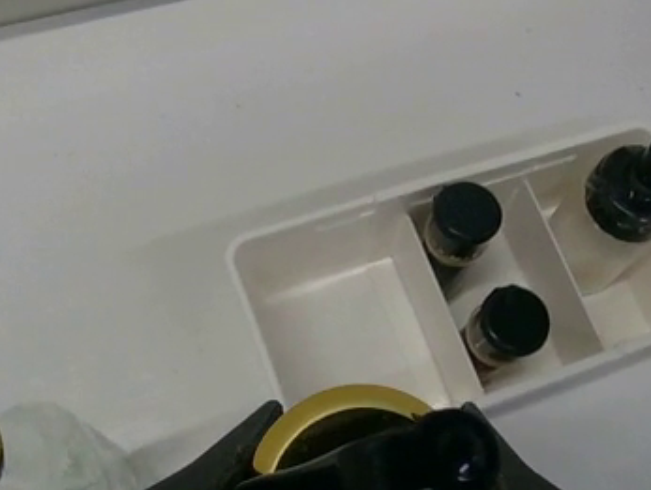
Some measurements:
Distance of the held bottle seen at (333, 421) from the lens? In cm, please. 11.7
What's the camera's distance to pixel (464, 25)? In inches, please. 24.6
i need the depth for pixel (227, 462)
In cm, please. 10.8
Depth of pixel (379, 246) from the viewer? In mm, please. 506
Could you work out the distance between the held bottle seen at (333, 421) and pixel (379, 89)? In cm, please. 50.1
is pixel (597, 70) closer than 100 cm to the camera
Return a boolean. True
